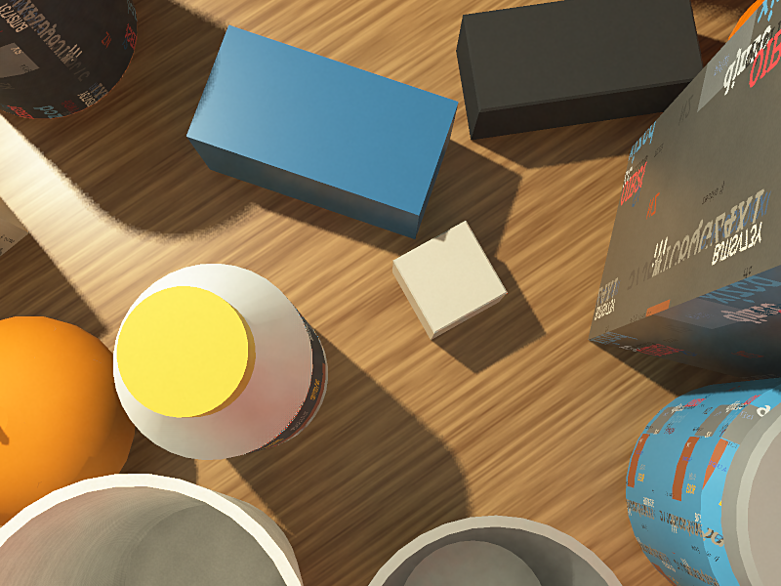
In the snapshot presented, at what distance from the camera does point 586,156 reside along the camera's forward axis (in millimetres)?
358

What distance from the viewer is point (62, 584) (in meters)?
0.286

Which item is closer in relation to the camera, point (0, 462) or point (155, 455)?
point (0, 462)

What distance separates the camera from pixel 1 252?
35.0 centimetres

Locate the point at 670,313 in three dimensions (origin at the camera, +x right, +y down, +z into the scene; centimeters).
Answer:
(7.2, 0.5, 25.6)

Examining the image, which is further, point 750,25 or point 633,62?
point 633,62

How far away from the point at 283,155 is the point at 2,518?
0.456ft

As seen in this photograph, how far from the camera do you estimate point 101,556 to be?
307 mm

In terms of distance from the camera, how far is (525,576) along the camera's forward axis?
13.22 inches

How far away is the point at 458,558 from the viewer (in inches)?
13.24

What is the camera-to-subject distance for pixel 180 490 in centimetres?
23.6

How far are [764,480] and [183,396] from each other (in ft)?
0.457

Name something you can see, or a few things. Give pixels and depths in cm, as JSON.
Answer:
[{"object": "box", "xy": [574, 62], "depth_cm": 32.7}, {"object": "block", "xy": [322, 131], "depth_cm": 31.5}]

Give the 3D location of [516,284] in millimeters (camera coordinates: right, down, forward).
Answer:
(45, -3, 352)

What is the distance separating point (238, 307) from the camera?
0.246 meters

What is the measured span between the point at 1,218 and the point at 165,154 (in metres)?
0.061

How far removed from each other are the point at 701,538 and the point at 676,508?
0.021 metres

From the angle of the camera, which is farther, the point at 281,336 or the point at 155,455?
the point at 155,455
